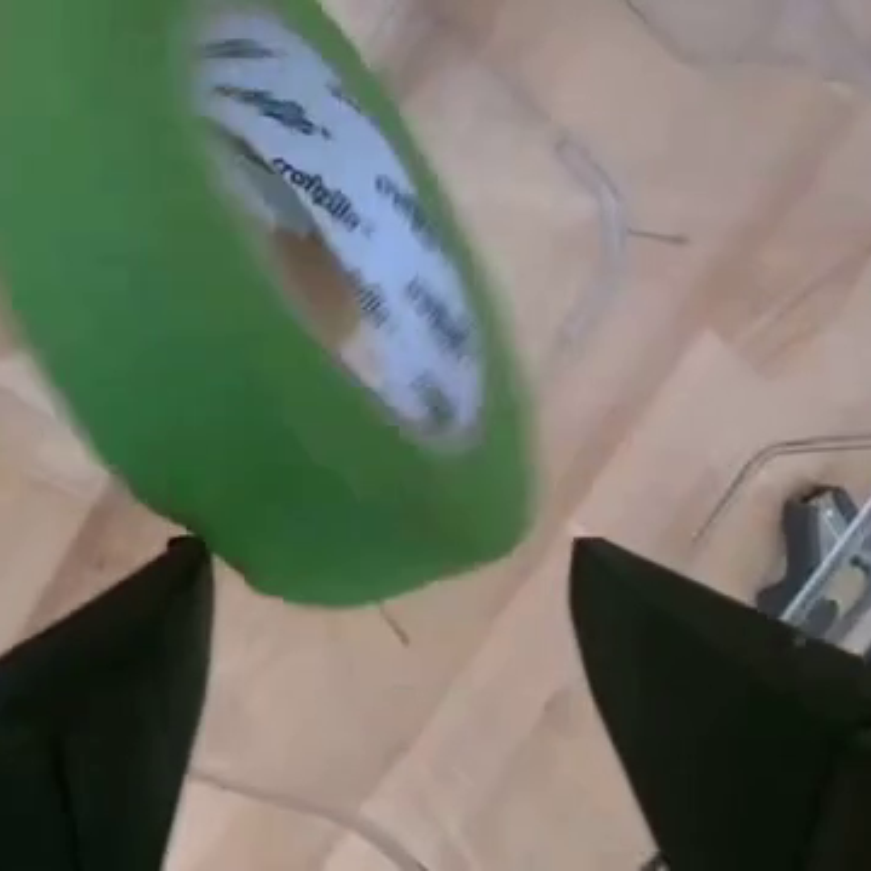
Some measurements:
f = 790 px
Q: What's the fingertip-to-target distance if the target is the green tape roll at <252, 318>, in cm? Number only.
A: 4.2
